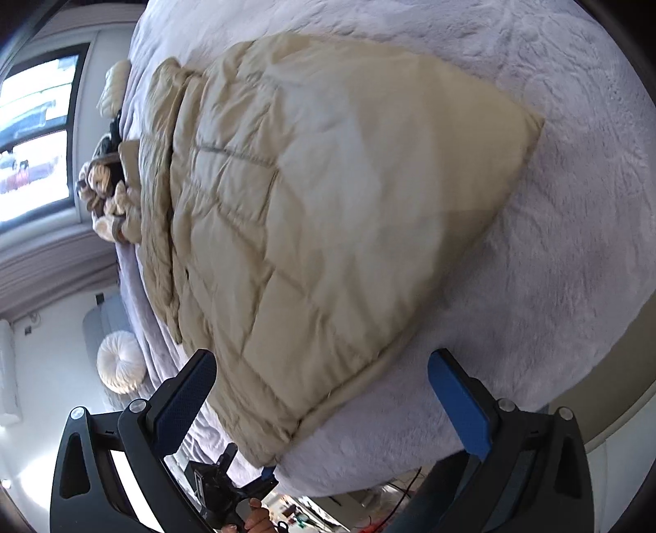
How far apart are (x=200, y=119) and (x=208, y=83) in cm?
3.5

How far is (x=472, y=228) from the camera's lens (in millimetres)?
75

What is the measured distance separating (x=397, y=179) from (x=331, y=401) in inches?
5.32

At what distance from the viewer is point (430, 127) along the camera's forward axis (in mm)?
71

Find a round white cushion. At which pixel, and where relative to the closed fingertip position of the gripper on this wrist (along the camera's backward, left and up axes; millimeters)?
(121,363), offset (-905, 1126, -418)

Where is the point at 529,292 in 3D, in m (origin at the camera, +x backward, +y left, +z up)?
(-0.073, -0.078, -0.004)

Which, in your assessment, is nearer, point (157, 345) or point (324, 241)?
point (324, 241)

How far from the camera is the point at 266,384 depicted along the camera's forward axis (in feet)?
0.602

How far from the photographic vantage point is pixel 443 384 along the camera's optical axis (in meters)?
0.089

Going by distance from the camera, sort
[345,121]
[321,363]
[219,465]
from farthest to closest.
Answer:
[219,465], [321,363], [345,121]

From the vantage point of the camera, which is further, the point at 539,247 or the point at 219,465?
the point at 219,465

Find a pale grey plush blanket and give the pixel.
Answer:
(554, 246)

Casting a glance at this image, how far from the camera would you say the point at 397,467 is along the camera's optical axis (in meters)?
0.152

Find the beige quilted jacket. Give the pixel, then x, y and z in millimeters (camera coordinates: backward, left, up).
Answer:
[328, 197], at (-105, -2, 36)

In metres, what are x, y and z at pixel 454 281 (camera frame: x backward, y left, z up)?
(-0.094, -0.053, 0.000)

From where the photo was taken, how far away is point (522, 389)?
8.3 cm

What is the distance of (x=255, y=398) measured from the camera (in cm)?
20.4

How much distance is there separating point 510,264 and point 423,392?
7.9 centimetres

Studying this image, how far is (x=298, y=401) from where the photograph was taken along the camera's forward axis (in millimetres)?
165

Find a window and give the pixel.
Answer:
[33, 140]

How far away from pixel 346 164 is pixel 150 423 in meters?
0.117
